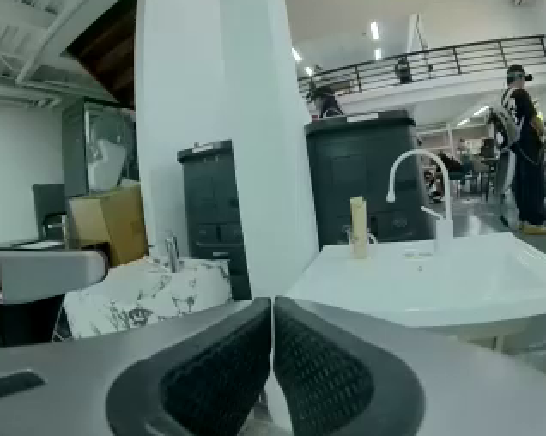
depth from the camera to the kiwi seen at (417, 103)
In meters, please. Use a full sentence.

I don't see any kiwi in this image.

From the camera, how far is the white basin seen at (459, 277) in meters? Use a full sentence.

The camera sees the white basin seen at (459, 277) at a depth of 0.63 metres.

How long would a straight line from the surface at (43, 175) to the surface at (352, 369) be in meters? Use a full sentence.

Measured in 3D, the distance from the surface at (43, 175) to the surface at (352, 369) is 4.33 metres.

